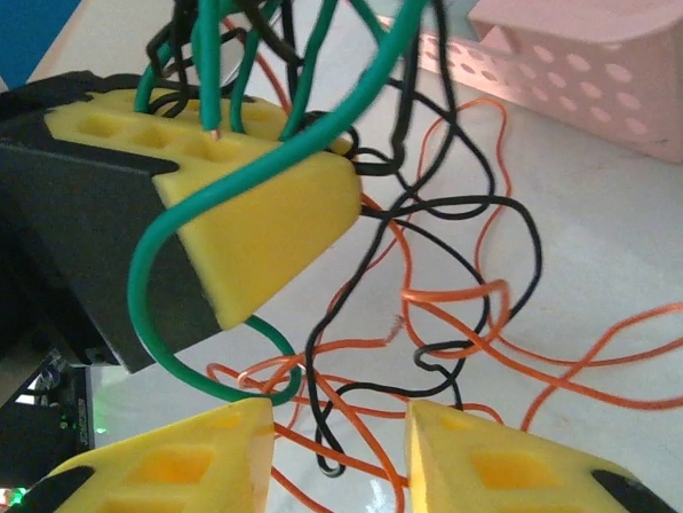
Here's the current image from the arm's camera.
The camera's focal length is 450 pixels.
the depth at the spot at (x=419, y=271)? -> Approximately 223 mm.
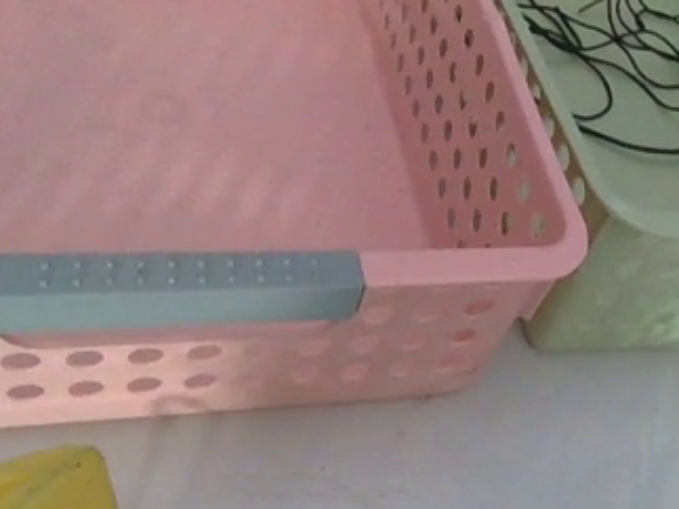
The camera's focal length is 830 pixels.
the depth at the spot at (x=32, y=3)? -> Approximately 363 mm.
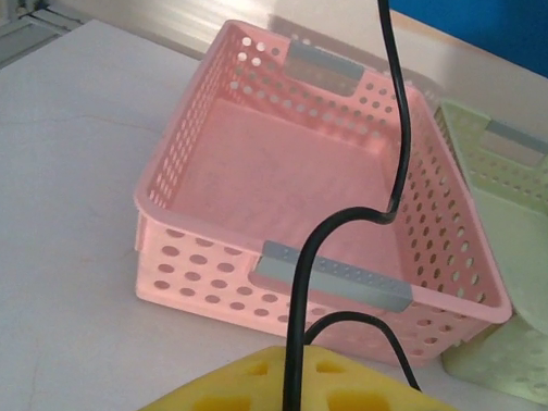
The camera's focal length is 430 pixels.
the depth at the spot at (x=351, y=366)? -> Approximately 79 mm.
